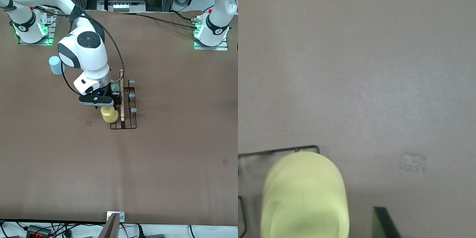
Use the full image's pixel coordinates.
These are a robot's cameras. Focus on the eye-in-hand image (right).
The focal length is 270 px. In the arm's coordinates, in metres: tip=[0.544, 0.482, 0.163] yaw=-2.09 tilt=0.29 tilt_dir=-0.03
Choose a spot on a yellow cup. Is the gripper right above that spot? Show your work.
Yellow cup: at (304, 212)
Where the gripper would land: (302, 213)
Offset right in the image ≈ 0.002 m
Offset up in the image ≈ 0.001 m
Image right, in the arm's axes = (cos(yaw), sin(yaw)) = (cos(-2.09), sin(-2.09)) = (-0.496, -0.868)
Image up, in the arm's axes = (-sin(yaw), cos(yaw)) = (0.868, -0.496)
Move = offset right * image right + offset up * image up = 0.002 * (-0.496, -0.868) + 0.001 * (0.868, -0.496) = (0.000, -0.002) m
Target = tip + move = (0.544, 0.482) + (0.000, -0.002) = (0.544, 0.480) m
Length of the move = sqrt(0.000^2 + (-0.002)^2) = 0.002 m
Lined up (within 0.02 m)? 0.002 < 0.02, so yes
